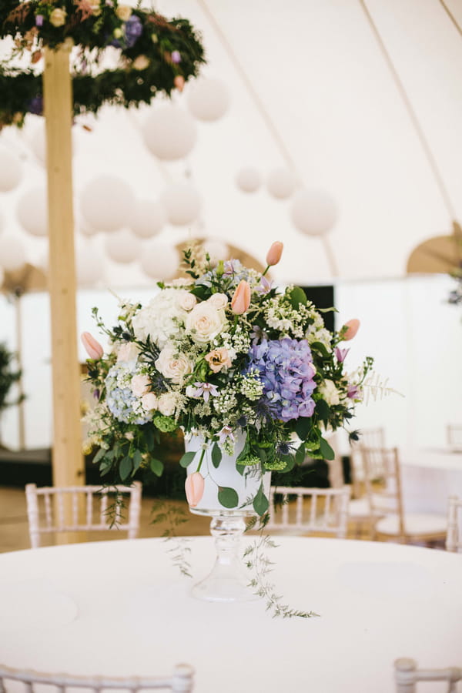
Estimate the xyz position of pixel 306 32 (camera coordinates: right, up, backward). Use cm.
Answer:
(65, 272, -679)

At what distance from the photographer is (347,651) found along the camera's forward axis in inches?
60.4

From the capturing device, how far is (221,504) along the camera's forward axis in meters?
1.82

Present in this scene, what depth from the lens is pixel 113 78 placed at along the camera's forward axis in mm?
4098

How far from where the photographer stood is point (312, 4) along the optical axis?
6426mm

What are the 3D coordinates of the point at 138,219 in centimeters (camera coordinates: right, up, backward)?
(-67, 92, -567)

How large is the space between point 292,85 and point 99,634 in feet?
22.0

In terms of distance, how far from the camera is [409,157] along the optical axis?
8.01 m

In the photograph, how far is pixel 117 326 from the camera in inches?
76.8

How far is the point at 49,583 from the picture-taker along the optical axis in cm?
204

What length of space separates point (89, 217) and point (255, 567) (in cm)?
323

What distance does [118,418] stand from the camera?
1913 millimetres

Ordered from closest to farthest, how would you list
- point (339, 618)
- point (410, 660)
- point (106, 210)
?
point (410, 660) → point (339, 618) → point (106, 210)

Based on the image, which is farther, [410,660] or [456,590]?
[456,590]

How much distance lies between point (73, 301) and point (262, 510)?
265cm

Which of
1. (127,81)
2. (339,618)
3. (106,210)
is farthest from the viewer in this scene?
(106,210)

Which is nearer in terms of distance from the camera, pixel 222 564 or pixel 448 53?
pixel 222 564

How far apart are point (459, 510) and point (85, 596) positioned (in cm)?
131

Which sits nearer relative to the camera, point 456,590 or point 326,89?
point 456,590

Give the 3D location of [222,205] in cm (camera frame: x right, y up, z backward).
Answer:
(-10, 166, -920)

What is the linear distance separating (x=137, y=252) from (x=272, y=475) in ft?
16.8

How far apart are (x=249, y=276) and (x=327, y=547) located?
992 mm

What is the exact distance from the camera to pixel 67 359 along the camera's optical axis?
13.7 feet
